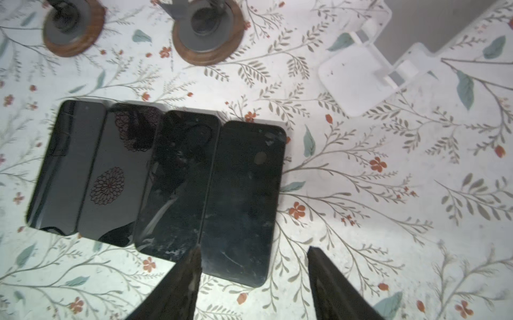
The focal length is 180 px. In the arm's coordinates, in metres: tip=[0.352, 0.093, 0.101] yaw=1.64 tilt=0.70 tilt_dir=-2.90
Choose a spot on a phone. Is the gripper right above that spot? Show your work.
Phone: pixel (236, 240)
Where the gripper would land: (264, 230)
Gap right in the picture ≈ -0.028 m
Gap up in the picture ≈ -0.009 m
Picture right, in the arm's axes = (cos(yaw), sin(yaw)) = (cos(1.64), sin(1.64)) = (-0.069, 0.998)
Picture up, in the arm's axes = (-sin(yaw), cos(yaw)) = (-0.998, -0.069)
Move = gap right × picture right + gap up × picture up = -0.028 × (-0.069, 0.998) + (-0.009) × (-0.998, -0.069) = (0.011, -0.027) m
Goal = tip + move = (0.352, 0.093) + (0.011, -0.027) = (0.363, 0.066) m
Length of the move = √(0.011² + (-0.027)²) = 0.029 m
Lined up (within 0.02 m)? 0.029 ≥ 0.02, so no
